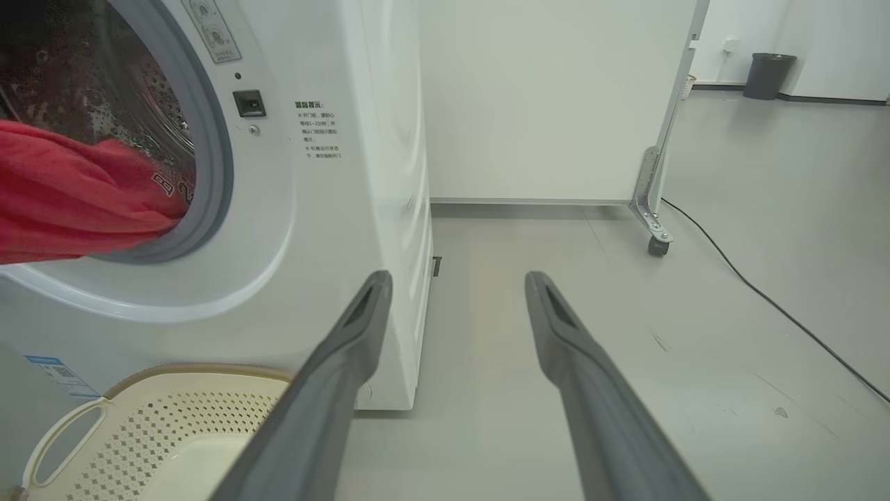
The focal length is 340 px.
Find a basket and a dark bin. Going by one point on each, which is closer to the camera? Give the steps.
Basket: at (160, 431), depth: about 46.9 cm
Dark bin: at (769, 76), depth: about 255.8 cm
Compare the depths: 46.9 < 255.8
Answer: basket
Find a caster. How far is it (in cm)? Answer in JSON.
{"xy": [653, 243], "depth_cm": 83.0}
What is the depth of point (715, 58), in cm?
272.9
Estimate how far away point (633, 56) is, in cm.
71.1
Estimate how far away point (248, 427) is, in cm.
49.9
